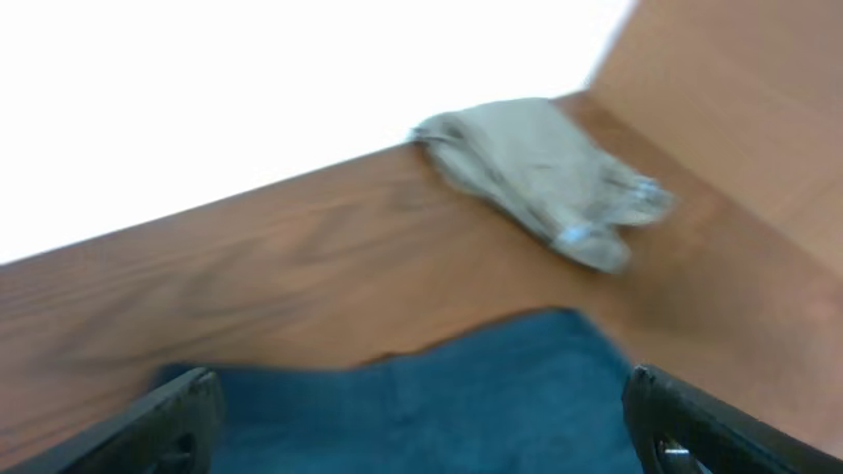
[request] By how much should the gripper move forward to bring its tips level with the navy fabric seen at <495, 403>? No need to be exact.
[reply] The navy fabric seen at <495, 403>: 20 cm.
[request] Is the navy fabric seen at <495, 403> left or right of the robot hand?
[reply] Should be right.
